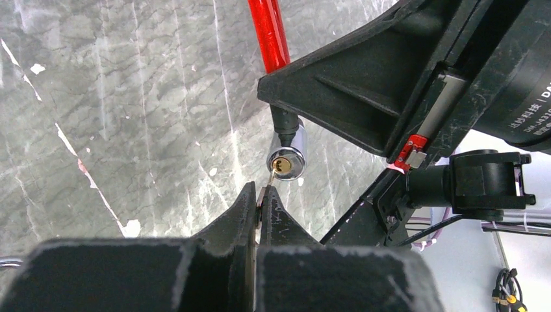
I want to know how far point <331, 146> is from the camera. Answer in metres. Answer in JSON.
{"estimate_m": 0.355}
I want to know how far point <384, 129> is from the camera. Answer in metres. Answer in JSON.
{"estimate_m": 0.148}
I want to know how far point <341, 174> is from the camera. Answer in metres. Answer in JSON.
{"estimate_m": 0.361}
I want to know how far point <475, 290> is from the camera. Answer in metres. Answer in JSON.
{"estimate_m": 0.584}
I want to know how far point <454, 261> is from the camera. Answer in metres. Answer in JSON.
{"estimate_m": 0.537}
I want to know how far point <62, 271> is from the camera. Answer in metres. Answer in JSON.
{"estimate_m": 0.032}
